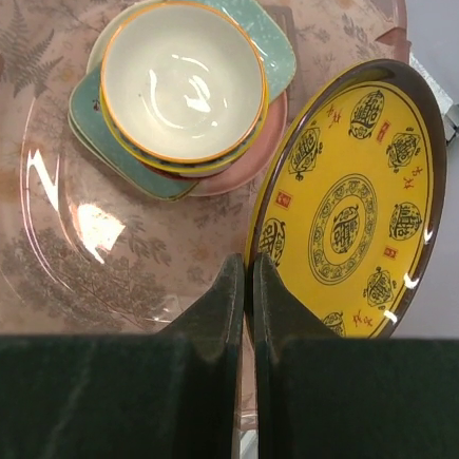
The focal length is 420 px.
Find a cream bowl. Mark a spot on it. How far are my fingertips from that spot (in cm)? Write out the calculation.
Where the fingertips would meet: at (250, 263), depth ≈ 14.9 cm
Cream bowl: at (185, 87), depth ≈ 29.6 cm
Ahead = object depth − fingertip depth = 29.6 − 14.9 = 14.7 cm
Right of the fingertips ≈ -4.8 cm
Down from the fingertips ≈ -10.7 cm
Distance = √(ahead² + right² + down²) = √(14.7² + (-4.8)² + (-10.7)²) = 18.8 cm
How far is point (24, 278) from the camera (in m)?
0.37
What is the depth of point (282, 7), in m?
0.49
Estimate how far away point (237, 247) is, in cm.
44.7
